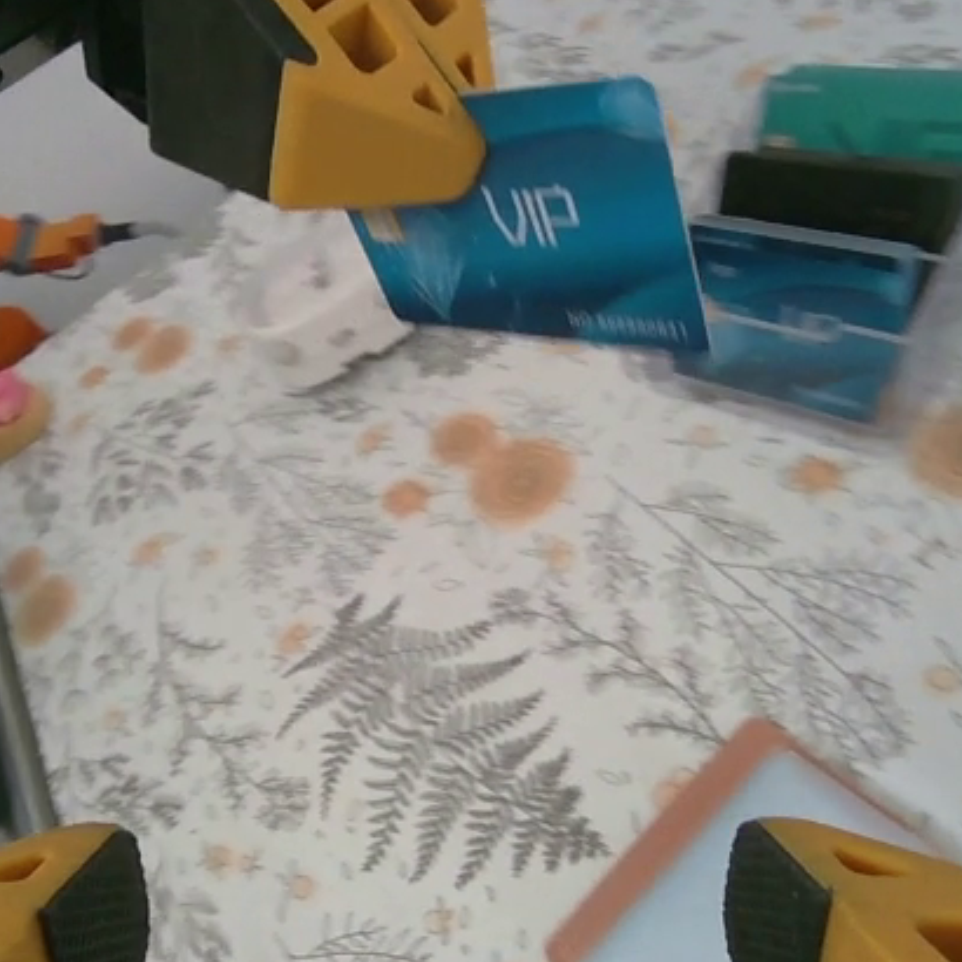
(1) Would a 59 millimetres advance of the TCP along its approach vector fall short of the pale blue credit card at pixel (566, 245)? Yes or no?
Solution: yes
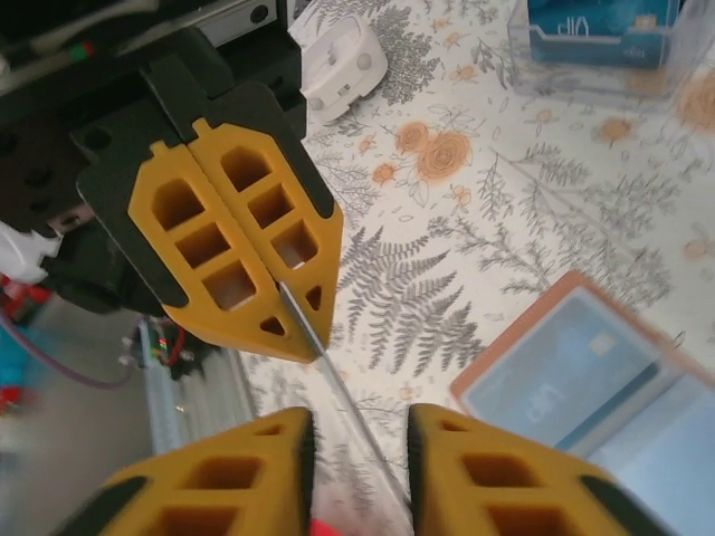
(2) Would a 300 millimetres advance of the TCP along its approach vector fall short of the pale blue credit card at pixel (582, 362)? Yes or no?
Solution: no
